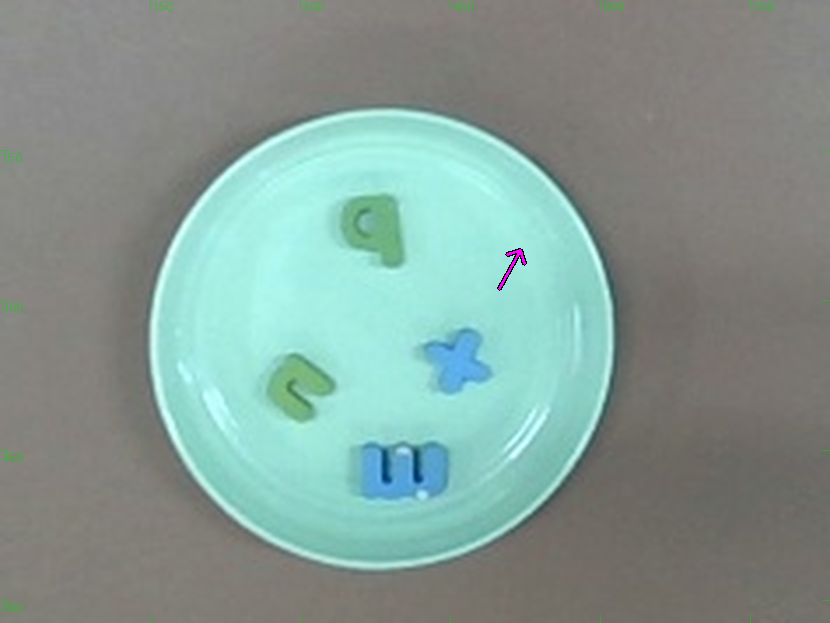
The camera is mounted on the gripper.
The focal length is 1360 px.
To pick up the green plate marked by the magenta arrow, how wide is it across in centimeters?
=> 20.0 centimetres
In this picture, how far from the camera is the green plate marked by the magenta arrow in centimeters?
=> Close to 61.0 centimetres.
